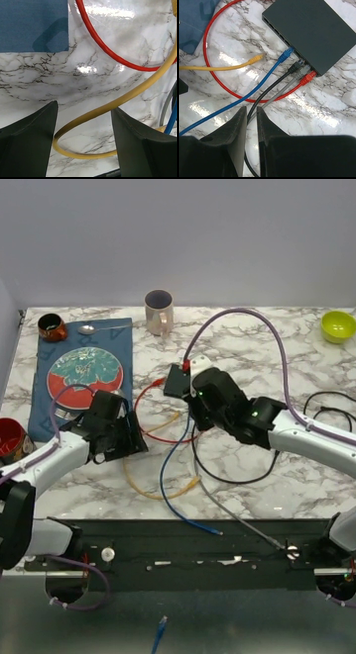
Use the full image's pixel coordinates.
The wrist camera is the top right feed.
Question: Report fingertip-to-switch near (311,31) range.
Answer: roughly 20.7 cm

